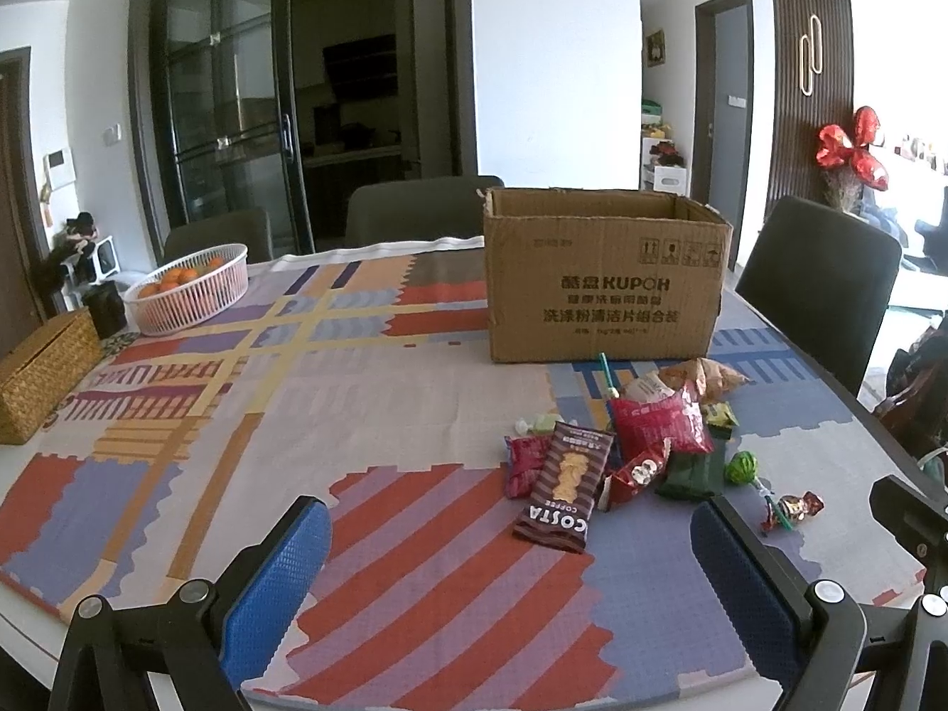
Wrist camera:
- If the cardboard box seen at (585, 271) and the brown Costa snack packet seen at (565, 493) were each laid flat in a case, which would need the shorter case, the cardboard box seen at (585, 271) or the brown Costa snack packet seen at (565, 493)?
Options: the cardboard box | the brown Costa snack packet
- the brown Costa snack packet
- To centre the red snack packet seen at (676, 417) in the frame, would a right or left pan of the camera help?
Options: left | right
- right
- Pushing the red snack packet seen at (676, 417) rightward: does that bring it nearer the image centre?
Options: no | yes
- no
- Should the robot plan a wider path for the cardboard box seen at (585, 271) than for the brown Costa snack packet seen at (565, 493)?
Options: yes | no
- yes
